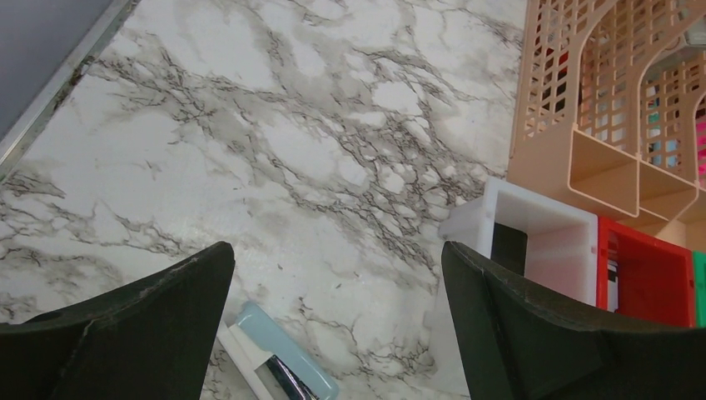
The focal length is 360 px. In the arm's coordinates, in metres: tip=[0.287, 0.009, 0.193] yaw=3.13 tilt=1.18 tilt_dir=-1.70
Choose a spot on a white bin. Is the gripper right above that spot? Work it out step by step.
White bin: pixel (559, 227)
Spot straight below the gripper: (287, 282)
Gap right in the image ≈ 0.257 m
Gap up in the image ≈ 0.055 m
Image right, in the arm's axes = (cos(yaw), sin(yaw)) = (cos(3.13), sin(3.13)) = (-1.000, 0.012)
Image up, in the arm's axes = (-sin(yaw), cos(yaw)) = (-0.012, -1.000)
Move = gap right × image right + gap up × image up = 0.257 × (-1.000, 0.012) + 0.055 × (-0.012, -1.000) = (-0.258, -0.052) m
Goal = tip + move = (0.287, 0.009) + (-0.258, -0.052) = (0.029, -0.043) m
Distance to move = √((-0.258)² + (-0.052)²) = 0.263 m
Lined up (within 0.02 m)? 0.263 ≥ 0.02, so no
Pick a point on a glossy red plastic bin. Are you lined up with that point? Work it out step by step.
Glossy red plastic bin: pixel (655, 267)
Spot straight below the gripper: (287, 282)
Gap right in the image ≈ 0.377 m
Gap up in the image ≈ 0.019 m
Image right, in the arm's axes = (cos(yaw), sin(yaw)) = (cos(3.13), sin(3.13)) = (-1.000, 0.012)
Image up, in the arm's axes = (-sin(yaw), cos(yaw)) = (-0.012, -1.000)
Move = gap right × image right + gap up × image up = 0.377 × (-1.000, 0.012) + 0.019 × (-0.012, -1.000) = (-0.377, -0.014) m
Goal = tip + move = (0.287, 0.009) + (-0.377, -0.014) = (-0.090, -0.005) m
Distance to move = √((-0.377)² + (-0.014)²) = 0.377 m
Lined up (within 0.02 m)? 0.377 ≥ 0.02, so no
